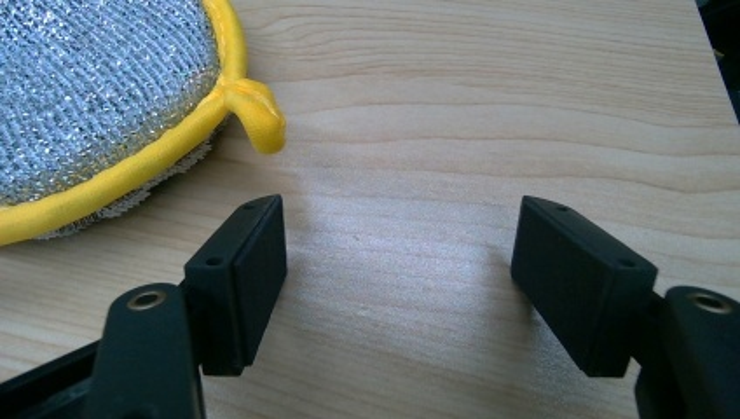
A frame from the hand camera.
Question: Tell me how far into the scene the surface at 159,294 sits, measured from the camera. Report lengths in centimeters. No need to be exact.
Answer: 6 cm.

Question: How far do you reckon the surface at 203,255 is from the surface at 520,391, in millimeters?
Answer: 83 mm.

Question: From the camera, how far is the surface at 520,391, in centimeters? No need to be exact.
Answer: 10 cm.

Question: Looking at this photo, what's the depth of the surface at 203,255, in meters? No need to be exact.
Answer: 0.07 m.

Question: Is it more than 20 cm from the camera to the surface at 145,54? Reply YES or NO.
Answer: NO.

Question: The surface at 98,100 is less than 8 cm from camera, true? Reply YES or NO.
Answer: NO.

